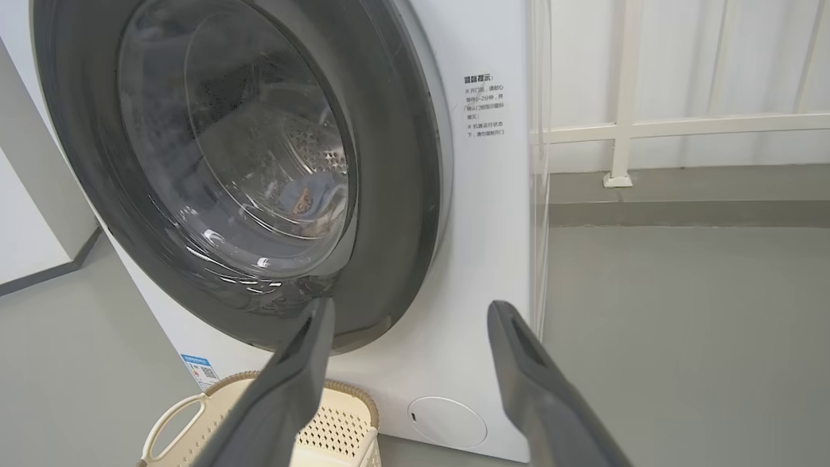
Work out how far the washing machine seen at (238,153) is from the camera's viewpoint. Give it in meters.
0.508 meters

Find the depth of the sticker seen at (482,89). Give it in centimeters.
29.0 centimeters

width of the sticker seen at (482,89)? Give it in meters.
0.031 meters

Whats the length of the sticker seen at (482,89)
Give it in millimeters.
45 millimeters

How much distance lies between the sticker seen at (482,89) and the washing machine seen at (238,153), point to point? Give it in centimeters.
34.9 centimeters

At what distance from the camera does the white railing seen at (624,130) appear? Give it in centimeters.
94.8 centimeters

